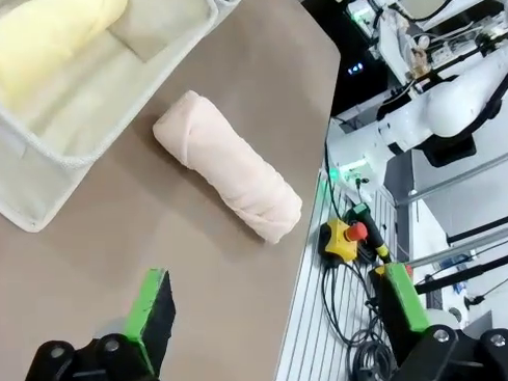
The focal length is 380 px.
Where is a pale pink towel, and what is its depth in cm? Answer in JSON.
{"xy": [194, 132], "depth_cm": 39.5}
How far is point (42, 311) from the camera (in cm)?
26.2
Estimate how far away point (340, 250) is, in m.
0.81
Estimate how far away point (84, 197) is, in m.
0.34
